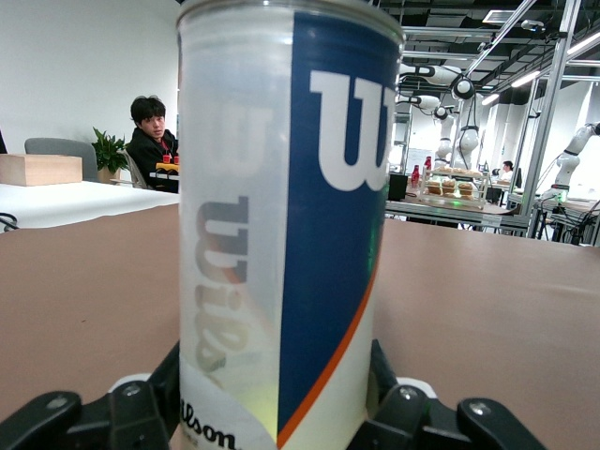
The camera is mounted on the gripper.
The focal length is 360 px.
Question: Need to align with the can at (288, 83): what's my horizontal and vertical correction?
Options: right 7 mm, then down 101 mm | right 7 mm, then up 101 mm
Answer: right 7 mm, then up 101 mm

